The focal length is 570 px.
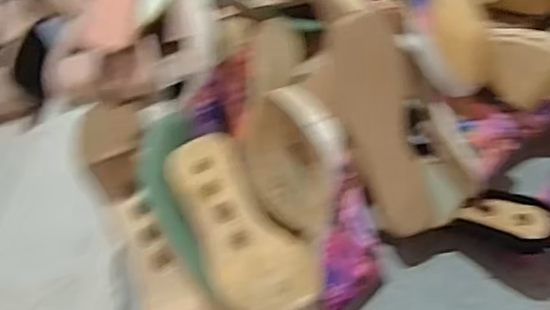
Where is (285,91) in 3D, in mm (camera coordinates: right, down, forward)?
(15, -67, 612)

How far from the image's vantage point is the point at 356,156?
0.61m

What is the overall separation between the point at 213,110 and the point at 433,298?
0.33 metres

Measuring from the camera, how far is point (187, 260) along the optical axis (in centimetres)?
62.9

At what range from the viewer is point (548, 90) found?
0.58 metres

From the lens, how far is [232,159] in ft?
2.06

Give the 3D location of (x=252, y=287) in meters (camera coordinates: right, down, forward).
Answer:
(-0.015, 0.119, 0.547)

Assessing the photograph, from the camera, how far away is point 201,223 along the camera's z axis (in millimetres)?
602

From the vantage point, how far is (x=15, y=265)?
718 mm

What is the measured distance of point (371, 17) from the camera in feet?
1.87

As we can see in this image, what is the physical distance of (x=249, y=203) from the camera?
60.9 cm

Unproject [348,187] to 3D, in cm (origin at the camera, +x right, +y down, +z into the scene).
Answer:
(7.9, 3.3, 59.5)

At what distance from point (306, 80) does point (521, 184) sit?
10.99 inches

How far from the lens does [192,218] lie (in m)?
0.61

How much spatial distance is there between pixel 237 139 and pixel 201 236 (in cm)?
11.5
